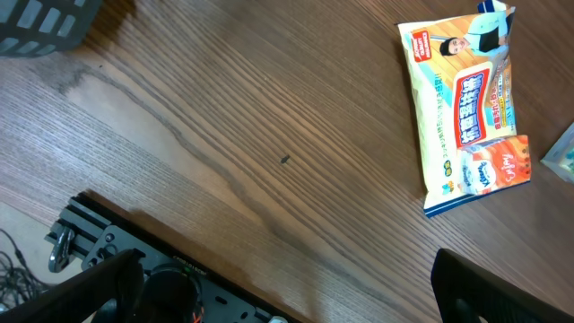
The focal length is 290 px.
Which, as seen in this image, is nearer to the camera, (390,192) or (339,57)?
(339,57)

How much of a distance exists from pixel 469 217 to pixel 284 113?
27.8 centimetres

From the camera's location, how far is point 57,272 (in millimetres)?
339

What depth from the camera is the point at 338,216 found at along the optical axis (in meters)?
0.363

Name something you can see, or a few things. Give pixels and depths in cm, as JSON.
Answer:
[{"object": "packet", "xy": [466, 107], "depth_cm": 32.1}]

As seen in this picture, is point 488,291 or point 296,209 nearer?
point 488,291

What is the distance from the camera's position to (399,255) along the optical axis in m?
0.382

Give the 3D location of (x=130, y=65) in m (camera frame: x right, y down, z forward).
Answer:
(-0.167, -0.103, 0.308)

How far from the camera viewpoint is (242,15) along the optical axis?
308 mm

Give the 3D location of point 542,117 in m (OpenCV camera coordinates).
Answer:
(0.319, -0.057, 0.362)

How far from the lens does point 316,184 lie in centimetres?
35.2

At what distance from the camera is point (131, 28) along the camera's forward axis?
0.301 m

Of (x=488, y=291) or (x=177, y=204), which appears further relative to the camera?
(x=177, y=204)

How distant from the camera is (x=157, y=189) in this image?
33.7 cm

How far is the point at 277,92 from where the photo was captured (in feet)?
1.073

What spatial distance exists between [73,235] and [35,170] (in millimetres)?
85

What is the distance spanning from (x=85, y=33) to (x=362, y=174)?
0.335m

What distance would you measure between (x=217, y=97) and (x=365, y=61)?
0.171 meters
